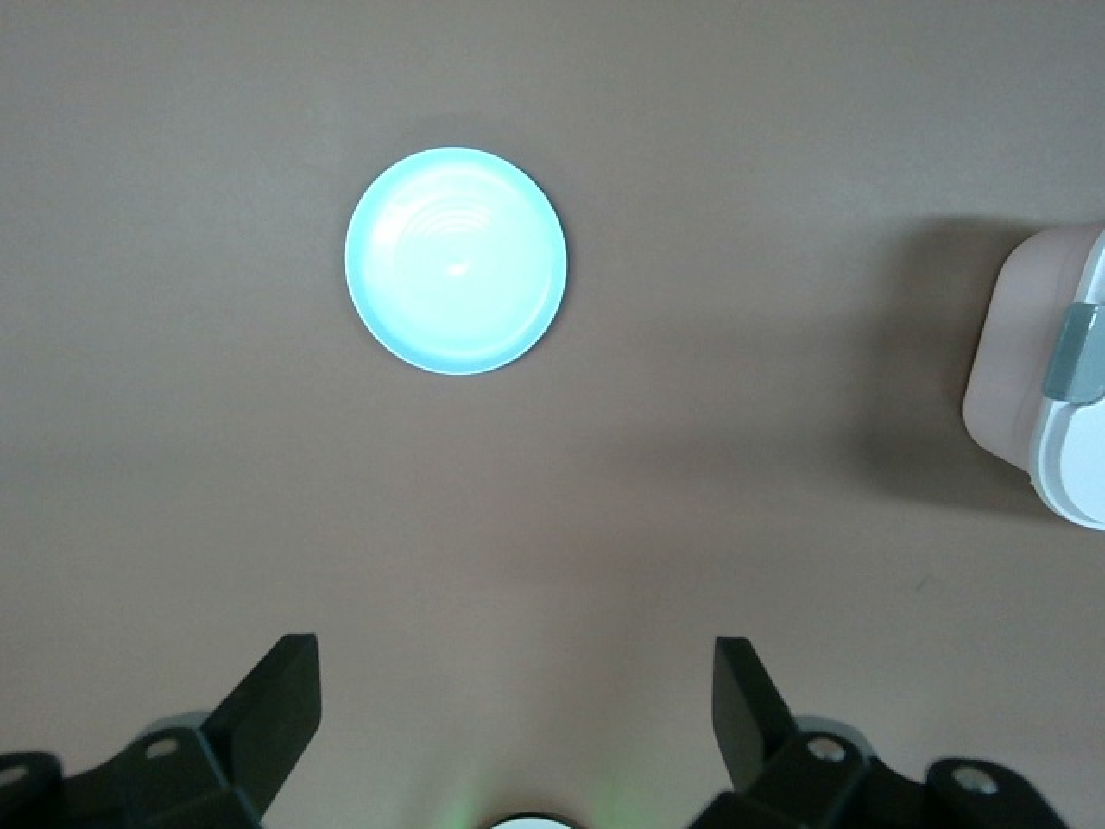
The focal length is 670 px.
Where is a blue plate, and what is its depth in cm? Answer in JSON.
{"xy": [454, 242], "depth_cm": 57.0}
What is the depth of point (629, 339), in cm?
59.2
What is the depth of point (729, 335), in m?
0.590
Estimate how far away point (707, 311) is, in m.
0.586
